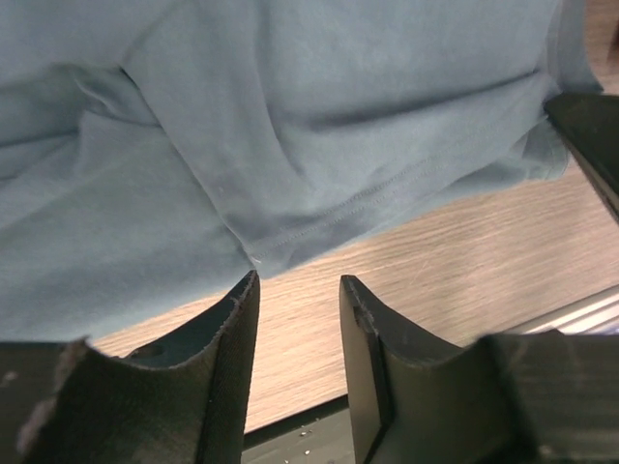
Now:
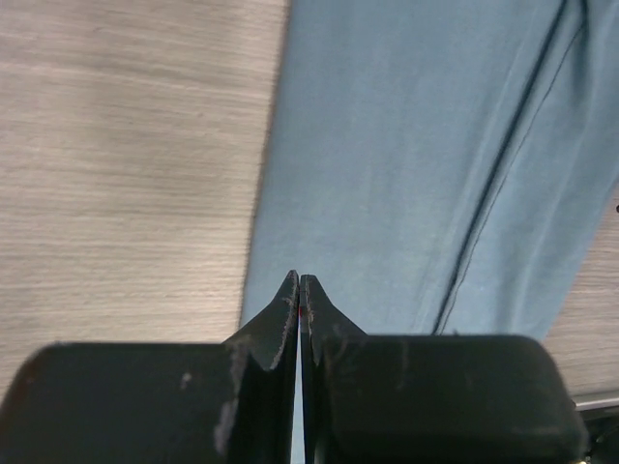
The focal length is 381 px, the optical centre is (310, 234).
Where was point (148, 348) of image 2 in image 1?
on the gripper
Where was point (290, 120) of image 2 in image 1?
out of view
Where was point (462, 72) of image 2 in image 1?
out of view
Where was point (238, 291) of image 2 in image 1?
out of view
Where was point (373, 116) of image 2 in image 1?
out of view
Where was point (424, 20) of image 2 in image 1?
out of view
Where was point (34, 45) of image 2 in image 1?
out of view
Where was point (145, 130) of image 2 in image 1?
out of view
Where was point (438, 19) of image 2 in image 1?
out of view
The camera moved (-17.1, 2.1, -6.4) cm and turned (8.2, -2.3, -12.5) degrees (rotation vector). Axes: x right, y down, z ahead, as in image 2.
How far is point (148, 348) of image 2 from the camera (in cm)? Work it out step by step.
Match in image 1: it moves with the camera, so can't triangulate
Depth ≈ 3.4 cm
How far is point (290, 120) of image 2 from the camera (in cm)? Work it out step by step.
Match in image 1: out of view, so can't triangulate
Depth ≈ 18.3 cm
